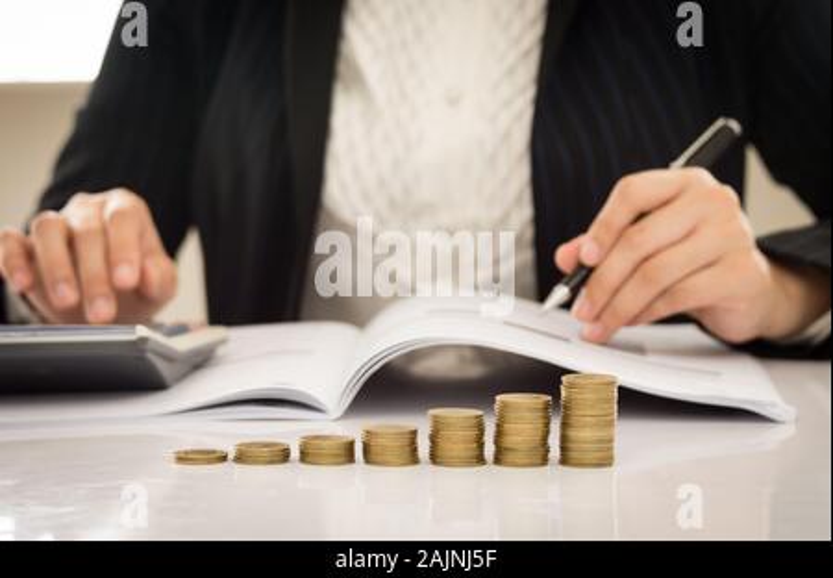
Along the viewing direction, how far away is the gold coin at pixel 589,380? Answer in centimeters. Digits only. 69.0
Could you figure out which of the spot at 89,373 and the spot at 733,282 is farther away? spot at 733,282
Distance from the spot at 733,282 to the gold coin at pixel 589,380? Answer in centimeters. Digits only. 31.0
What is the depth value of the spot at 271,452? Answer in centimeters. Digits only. 69.6
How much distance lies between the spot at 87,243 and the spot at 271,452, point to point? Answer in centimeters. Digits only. 31.2
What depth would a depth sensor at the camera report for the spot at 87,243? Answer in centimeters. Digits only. 97.1
